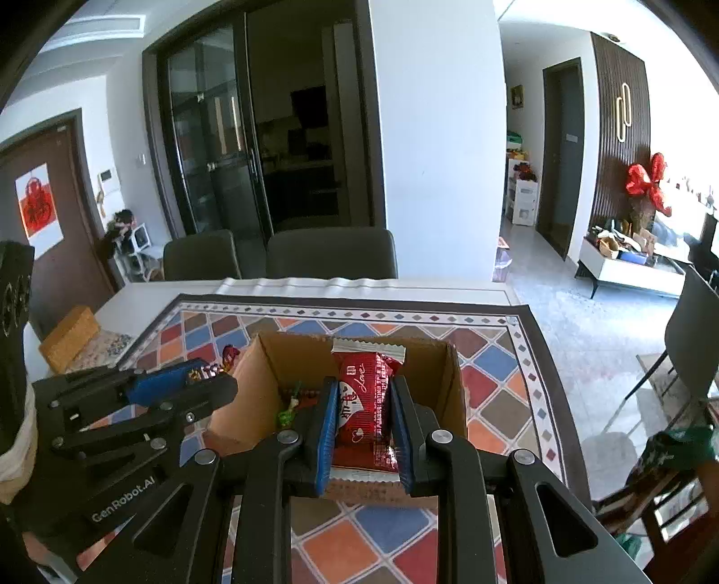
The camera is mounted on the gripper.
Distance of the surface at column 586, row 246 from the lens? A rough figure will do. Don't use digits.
One hundred seventy-two centimetres.
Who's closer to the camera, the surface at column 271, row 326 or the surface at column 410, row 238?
The surface at column 271, row 326.
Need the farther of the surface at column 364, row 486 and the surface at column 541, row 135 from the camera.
The surface at column 541, row 135.
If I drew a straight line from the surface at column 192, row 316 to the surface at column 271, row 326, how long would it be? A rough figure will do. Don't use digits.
Twenty-six centimetres.
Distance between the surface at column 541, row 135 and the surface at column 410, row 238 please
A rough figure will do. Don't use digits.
Two hundred sixty-six centimetres.
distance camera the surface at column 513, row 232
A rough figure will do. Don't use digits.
Two hundred eighty-five centimetres.
